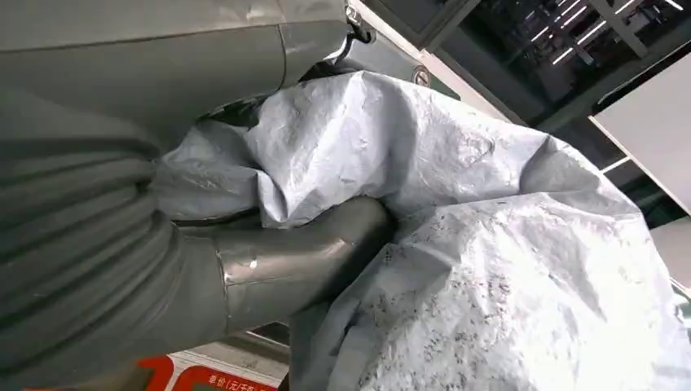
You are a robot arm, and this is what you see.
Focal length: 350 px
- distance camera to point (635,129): 208.3 centimeters
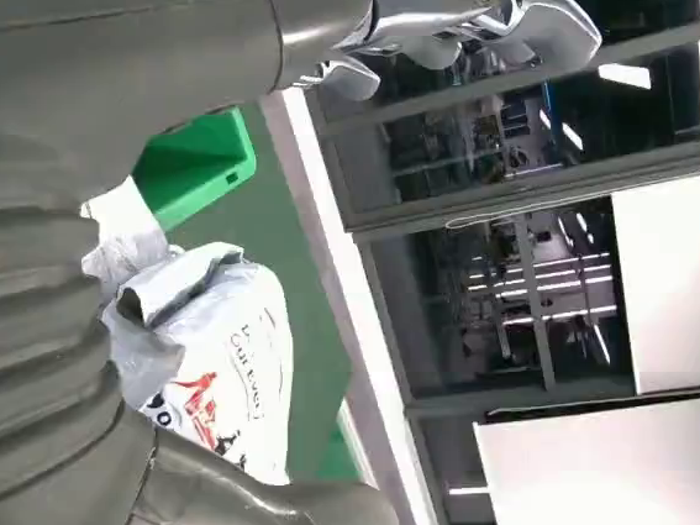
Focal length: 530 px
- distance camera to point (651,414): 233.8 centimeters
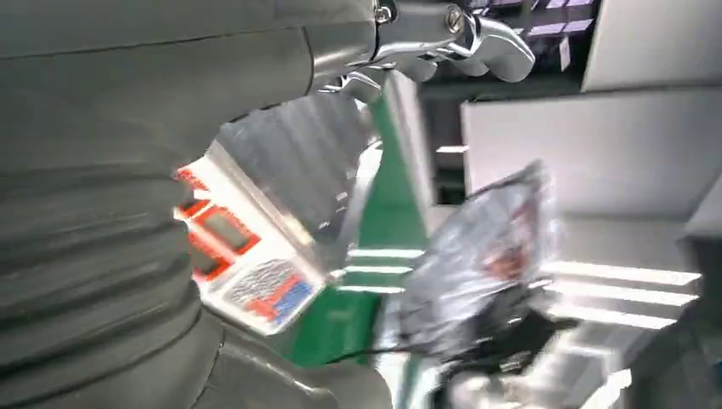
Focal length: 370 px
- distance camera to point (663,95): 215.3 centimeters
